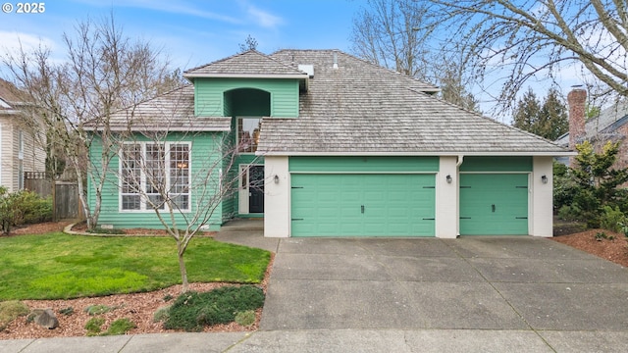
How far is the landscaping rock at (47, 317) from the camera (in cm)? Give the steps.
Endpoints: (33, 320), (58, 320)
Physical size ≈ 32.4 cm
Apparent size = 58 - 33 = 25 px
Focal length ≈ 350 px
Distance from the camera = focal length * physical size / apparent size = 350 * 32.4 / 25 = 453.6 cm
